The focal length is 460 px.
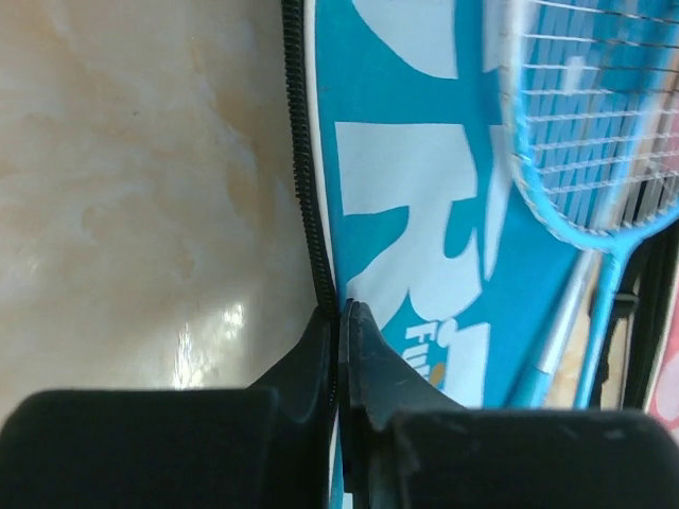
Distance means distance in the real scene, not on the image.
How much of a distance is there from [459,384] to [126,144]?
0.541ft

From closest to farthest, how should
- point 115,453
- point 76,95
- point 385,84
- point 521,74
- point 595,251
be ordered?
point 115,453
point 76,95
point 385,84
point 521,74
point 595,251

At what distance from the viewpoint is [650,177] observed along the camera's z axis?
215 mm

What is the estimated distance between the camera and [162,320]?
14.8 cm

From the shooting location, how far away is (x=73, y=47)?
118 mm

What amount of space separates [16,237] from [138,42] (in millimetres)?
62

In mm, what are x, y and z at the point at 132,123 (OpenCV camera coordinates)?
(-58, -37, 129)

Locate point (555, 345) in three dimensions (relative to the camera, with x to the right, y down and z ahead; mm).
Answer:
(110, 46, 231)

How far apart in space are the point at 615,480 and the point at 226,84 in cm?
13.7

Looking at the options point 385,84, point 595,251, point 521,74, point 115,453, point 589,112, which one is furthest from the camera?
point 595,251

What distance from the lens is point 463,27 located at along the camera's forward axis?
14.9cm

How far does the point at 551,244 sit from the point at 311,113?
5.27 inches

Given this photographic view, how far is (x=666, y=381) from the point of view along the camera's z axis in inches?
11.68

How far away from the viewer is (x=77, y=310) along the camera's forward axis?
135mm

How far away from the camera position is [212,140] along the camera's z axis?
0.463ft

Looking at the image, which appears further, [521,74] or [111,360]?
[521,74]

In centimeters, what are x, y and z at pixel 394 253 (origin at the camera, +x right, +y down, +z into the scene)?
(1.9, 0.0, 16.1)

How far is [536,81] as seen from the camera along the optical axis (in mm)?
169

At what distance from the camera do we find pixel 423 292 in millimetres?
176

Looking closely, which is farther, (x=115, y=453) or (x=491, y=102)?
(x=491, y=102)

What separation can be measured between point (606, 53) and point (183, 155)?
169 millimetres

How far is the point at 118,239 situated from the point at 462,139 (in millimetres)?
118

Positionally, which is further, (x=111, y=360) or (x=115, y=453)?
(x=111, y=360)
